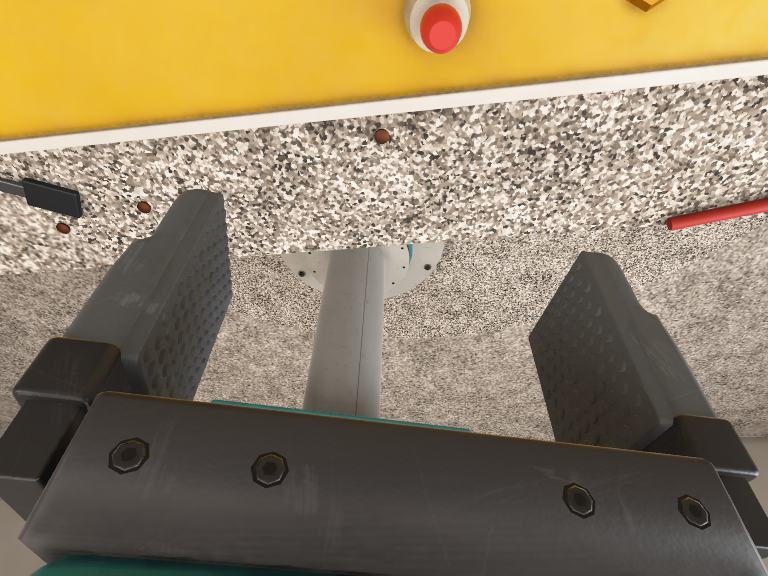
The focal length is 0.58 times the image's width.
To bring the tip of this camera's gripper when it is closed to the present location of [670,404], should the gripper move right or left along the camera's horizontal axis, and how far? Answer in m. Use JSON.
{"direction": "right", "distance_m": 0.052}

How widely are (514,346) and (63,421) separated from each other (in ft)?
6.17

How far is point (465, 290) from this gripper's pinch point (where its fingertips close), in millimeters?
1529

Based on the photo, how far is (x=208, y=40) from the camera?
0.38 meters

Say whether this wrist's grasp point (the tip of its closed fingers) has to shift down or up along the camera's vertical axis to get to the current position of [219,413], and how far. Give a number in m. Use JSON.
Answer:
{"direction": "down", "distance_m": 0.022}

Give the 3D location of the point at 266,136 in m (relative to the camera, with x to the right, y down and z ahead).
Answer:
(-0.127, -0.163, 0.487)

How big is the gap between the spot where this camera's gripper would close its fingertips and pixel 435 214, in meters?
0.43

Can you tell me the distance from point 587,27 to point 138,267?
0.41 meters

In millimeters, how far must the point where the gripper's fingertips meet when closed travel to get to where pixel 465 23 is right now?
291

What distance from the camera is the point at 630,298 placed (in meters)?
0.11

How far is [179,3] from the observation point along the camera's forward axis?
14.21 inches

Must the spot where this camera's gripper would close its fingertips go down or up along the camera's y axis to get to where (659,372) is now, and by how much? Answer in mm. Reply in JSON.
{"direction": "down", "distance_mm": 21}

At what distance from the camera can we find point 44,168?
0.52 metres

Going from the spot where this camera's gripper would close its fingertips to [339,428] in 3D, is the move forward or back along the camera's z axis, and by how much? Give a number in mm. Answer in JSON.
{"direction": "back", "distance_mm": 66}

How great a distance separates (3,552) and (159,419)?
3.22 metres

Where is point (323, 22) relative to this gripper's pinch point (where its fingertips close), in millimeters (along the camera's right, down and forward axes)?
(-53, -212, 236)

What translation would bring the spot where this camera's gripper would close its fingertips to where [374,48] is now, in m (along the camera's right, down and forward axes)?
(-0.012, -0.197, 0.249)

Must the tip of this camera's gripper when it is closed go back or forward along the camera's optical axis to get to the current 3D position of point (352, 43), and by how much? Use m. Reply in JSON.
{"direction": "forward", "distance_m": 0.247}

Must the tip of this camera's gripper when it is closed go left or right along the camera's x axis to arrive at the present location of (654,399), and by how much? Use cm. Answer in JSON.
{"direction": "right", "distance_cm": 5.0}

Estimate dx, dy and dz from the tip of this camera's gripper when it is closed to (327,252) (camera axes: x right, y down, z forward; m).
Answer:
(-0.172, -0.102, 1.214)
